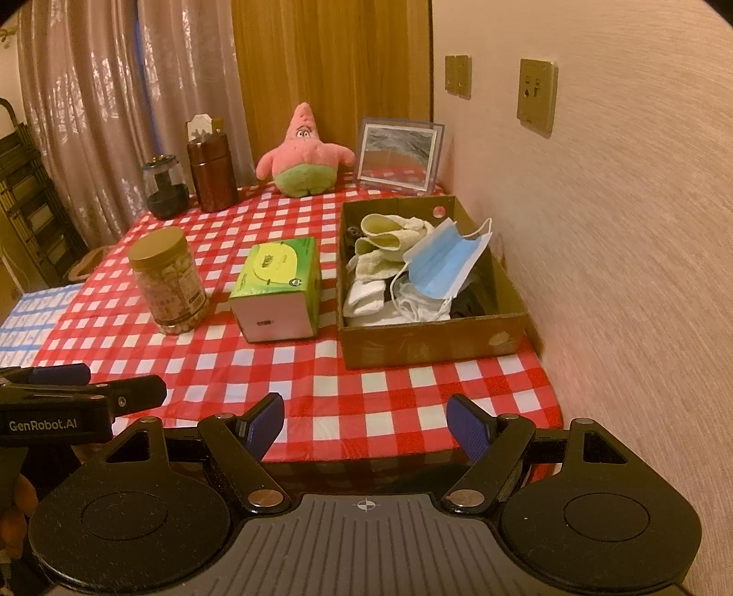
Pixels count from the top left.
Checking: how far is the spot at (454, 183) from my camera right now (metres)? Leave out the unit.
0.703
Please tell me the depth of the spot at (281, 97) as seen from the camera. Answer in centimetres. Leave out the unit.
73.9
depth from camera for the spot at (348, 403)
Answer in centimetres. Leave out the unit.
35.8
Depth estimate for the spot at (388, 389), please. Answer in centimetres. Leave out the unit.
36.9
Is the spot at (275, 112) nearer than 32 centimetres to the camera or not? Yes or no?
No.
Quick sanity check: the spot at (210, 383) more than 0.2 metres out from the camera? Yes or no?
Yes.
